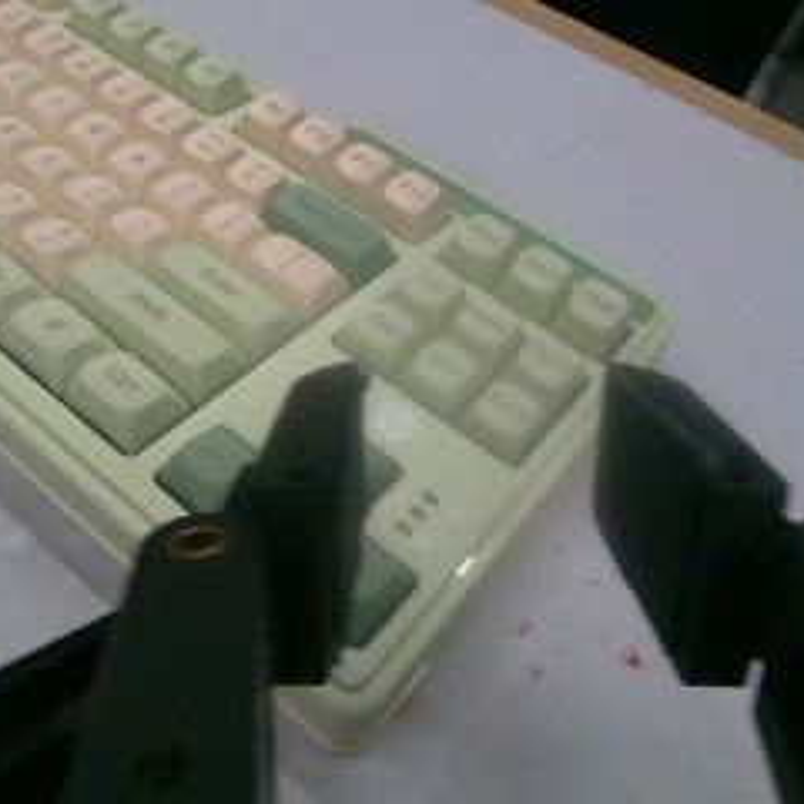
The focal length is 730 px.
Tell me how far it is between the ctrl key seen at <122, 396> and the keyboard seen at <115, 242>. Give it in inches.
2in

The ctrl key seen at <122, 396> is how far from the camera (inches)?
6in

